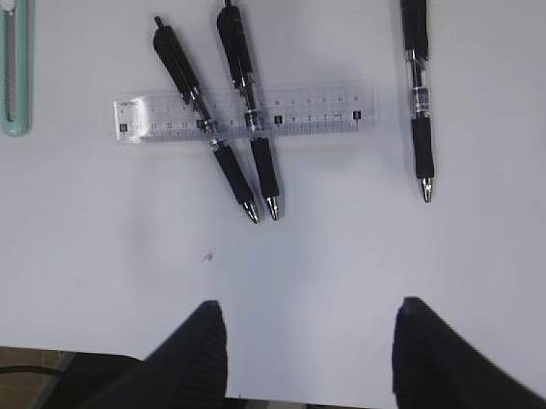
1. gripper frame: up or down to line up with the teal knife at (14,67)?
up
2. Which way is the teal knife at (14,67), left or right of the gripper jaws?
left
